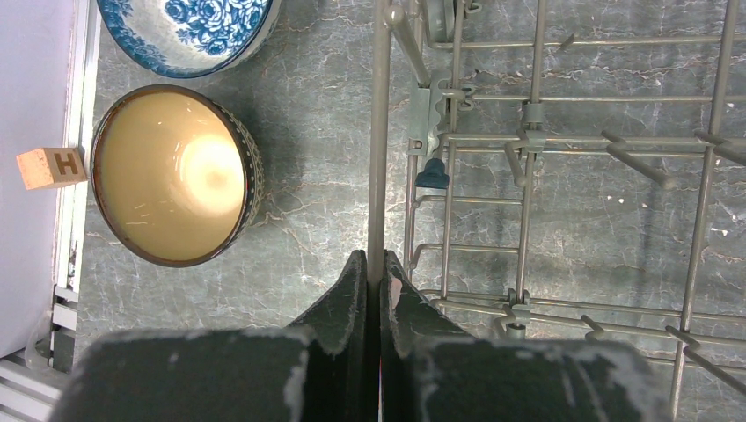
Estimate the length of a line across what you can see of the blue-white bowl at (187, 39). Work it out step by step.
Physical size ≈ 9.4 cm
Edges: (114, 39), (266, 39)
Apparent size = 266 − 114 = 152 px
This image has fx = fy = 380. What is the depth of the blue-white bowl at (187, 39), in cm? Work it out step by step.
Depth = focal length × physical size / apparent size = 380 × 9.4 / 152 = 23.5 cm
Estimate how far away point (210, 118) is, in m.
0.25
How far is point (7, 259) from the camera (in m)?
0.34
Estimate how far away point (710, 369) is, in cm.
24.0
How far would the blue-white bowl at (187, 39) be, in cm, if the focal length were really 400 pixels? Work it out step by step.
Depth = focal length × physical size / apparent size = 400 × 9.4 / 152 = 24.7 cm
